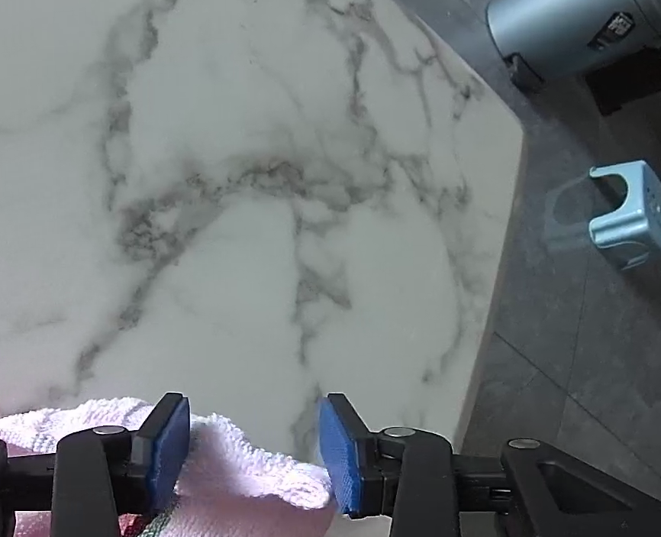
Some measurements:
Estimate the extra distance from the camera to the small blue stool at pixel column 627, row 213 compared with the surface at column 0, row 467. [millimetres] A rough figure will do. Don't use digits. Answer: one thousand thirty-nine millimetres
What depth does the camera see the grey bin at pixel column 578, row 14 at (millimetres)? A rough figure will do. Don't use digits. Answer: nine hundred thirty-three millimetres
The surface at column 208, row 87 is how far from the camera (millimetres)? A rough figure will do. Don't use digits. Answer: two hundred forty-seven millimetres
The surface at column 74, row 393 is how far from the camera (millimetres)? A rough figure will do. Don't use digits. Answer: one hundred ninety-two millimetres
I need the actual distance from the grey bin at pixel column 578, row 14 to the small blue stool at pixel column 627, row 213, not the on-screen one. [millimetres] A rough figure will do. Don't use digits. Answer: four hundred thirty-four millimetres
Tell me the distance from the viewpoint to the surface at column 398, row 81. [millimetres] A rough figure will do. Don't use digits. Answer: three hundred twenty-four millimetres
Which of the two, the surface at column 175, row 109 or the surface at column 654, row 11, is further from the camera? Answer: the surface at column 654, row 11
